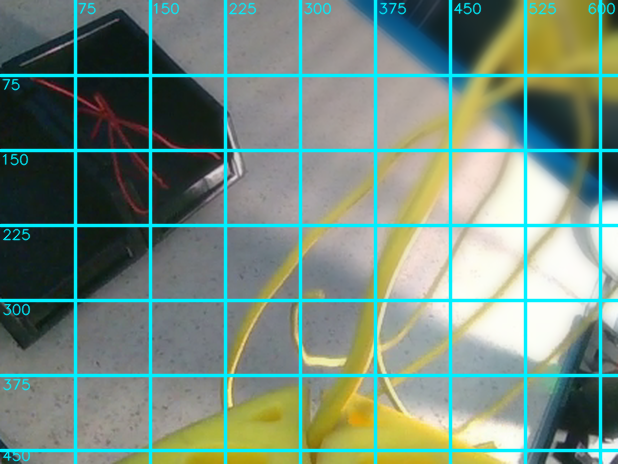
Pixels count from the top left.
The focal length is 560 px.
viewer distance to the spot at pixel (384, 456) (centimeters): 7.2
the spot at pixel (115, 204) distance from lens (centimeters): 42.6
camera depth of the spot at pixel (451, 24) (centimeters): 74.0
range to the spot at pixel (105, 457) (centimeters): 41.8
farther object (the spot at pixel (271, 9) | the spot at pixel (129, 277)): spot at pixel (271, 9)
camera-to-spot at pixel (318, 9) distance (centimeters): 70.2
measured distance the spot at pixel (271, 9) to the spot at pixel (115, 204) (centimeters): 36.6
